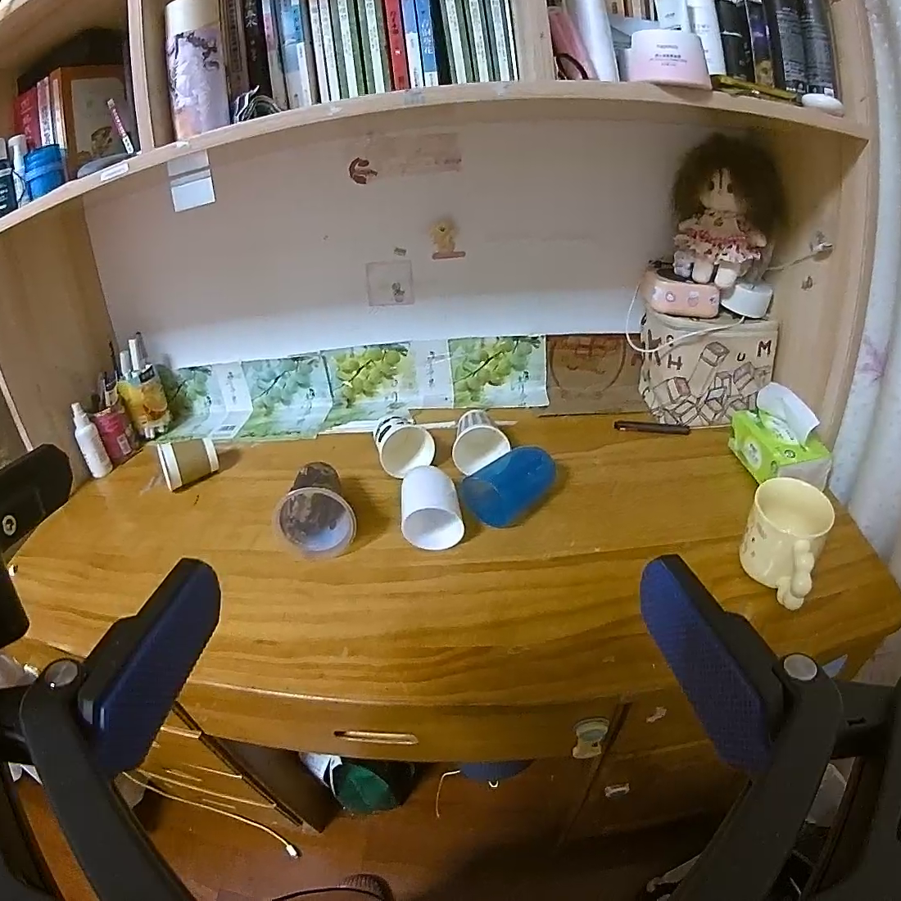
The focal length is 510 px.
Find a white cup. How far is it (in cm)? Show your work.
Pixel: (431, 507)
Edges: (401, 507), (459, 507)
Size in the image = 459 - 401 = 58 px
Real size ~ 6.2 cm
Depth = focal length * real size / size in the image = 510 * 6.2 / 58 = 54.5 cm
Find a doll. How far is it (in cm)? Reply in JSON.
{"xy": [726, 182], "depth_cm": 55.2}
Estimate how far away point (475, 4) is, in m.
0.433
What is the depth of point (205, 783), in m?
0.645
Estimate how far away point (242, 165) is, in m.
0.684
